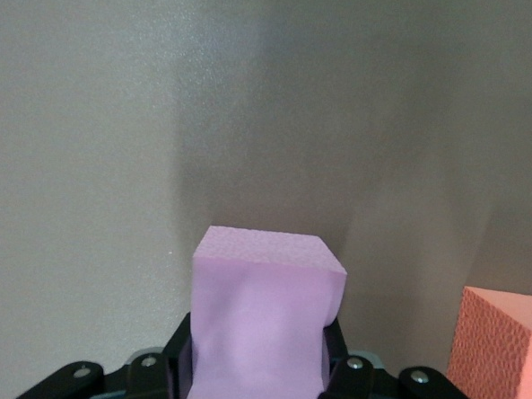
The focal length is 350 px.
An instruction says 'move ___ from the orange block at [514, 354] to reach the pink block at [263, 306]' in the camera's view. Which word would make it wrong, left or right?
right

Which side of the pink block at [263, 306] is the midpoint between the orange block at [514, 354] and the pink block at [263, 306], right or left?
right

